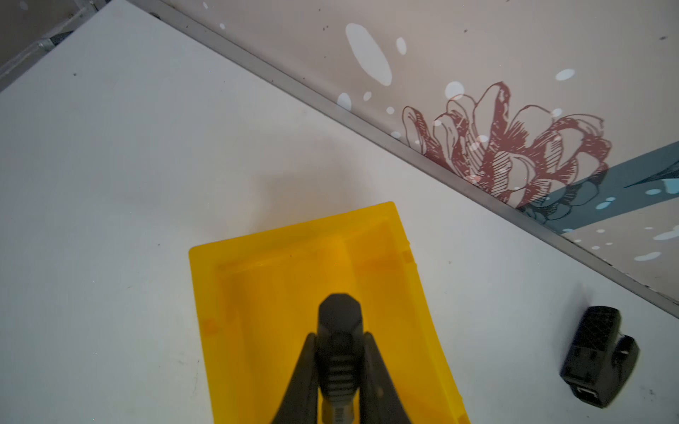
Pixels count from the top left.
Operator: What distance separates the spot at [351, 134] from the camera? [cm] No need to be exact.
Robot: 26 centimeters
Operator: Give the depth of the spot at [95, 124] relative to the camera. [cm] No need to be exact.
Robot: 18 centimeters
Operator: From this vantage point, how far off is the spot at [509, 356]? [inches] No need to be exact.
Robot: 10 inches
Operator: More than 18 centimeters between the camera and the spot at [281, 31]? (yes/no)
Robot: yes
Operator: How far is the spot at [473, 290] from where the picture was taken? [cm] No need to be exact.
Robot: 26 centimeters
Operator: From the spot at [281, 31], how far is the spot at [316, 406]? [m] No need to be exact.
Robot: 0.29 meters
